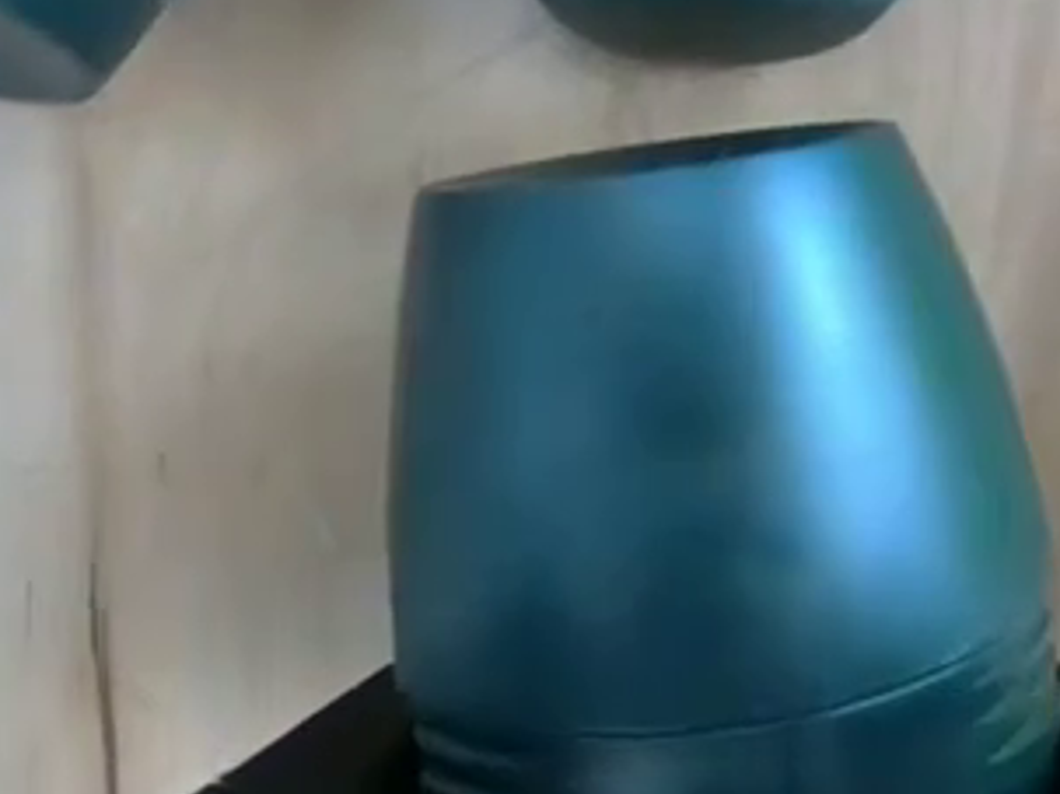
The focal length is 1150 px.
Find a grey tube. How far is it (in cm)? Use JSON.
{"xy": [722, 547], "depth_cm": 6.8}
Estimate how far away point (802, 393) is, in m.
0.069
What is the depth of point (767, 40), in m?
0.084
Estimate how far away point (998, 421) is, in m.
0.078
